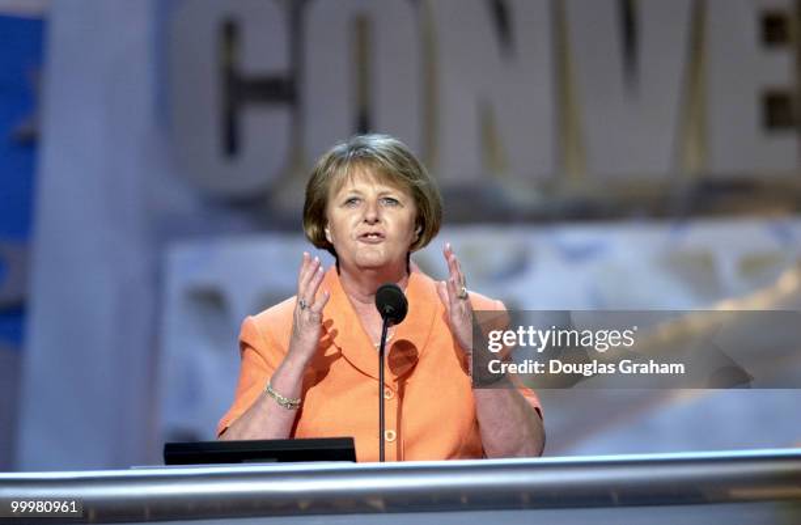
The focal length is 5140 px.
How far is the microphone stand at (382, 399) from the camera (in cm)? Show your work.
Opposite edges: (383, 318), (381, 462)
Physical size parallel to the image plane ≈ 22.0 cm
Size in the image = √((383 - 381)² + (462 - 318)²) = 144 px
Distance from the camera = focal length × physical size / size in the image = 5140 × 22.0 / 144 = 785.3 cm
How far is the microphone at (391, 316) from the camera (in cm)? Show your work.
Opposite edges: (380, 287), (384, 460)
Physical size parallel to the image plane ≈ 26.5 cm
Size in the image = √((384 - 380)² + (460 - 287)²) = 173 px
Distance from the camera = focal length × physical size / size in the image = 5140 × 26.5 / 173 = 787.3 cm
